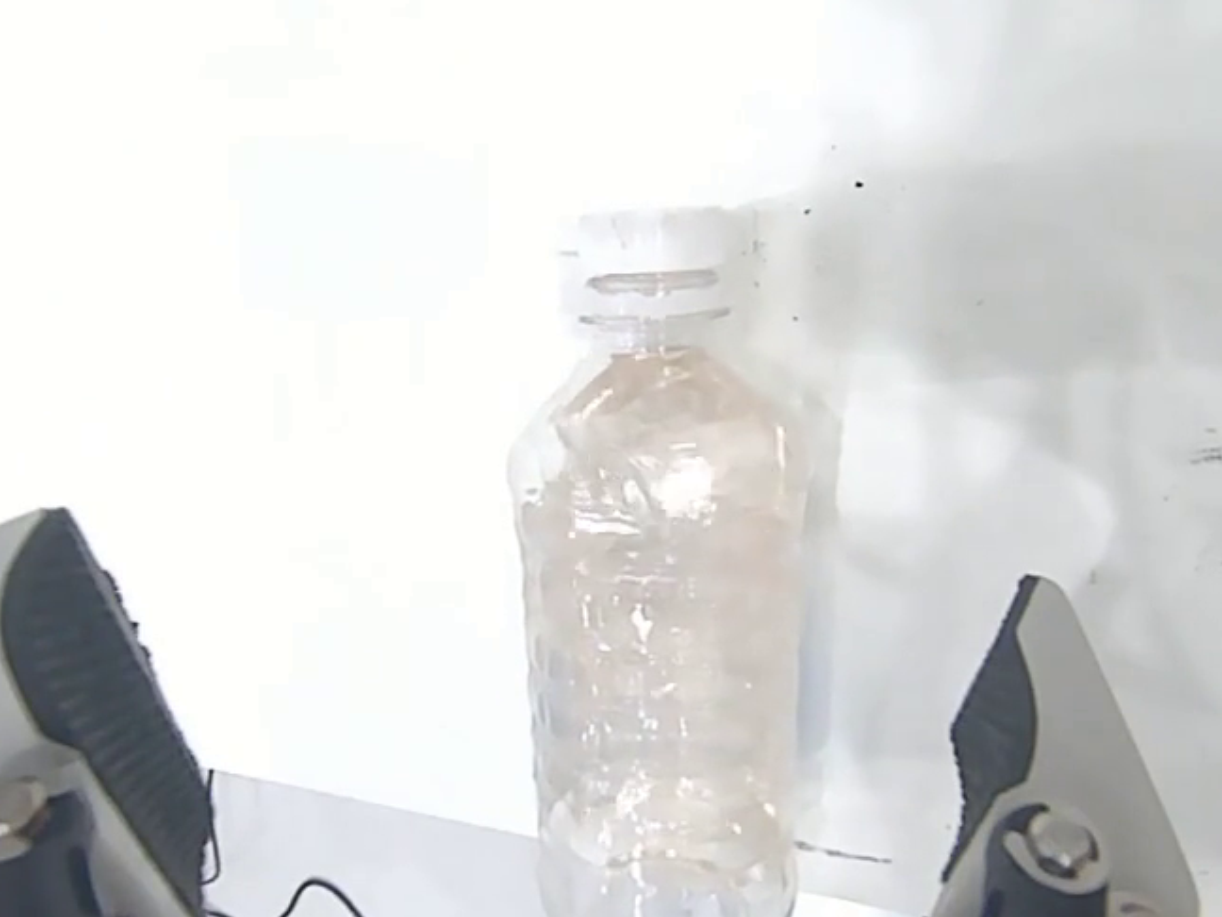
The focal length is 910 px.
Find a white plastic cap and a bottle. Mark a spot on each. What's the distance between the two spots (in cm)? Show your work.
White plastic cap: at (694, 280), depth ≈ 17.4 cm
Bottle: at (660, 480), depth ≈ 19.2 cm
Difference in the image plane ≈ 3.8 cm
Depth difference = 19.2 − 17.4 = 1.8 cm
Total distance = √(difference in the image plane² + depth difference²) = √(3.8² + 1.8²) = 4.2 cm
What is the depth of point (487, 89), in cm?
21.0
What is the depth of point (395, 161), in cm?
22.3
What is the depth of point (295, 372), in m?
0.251
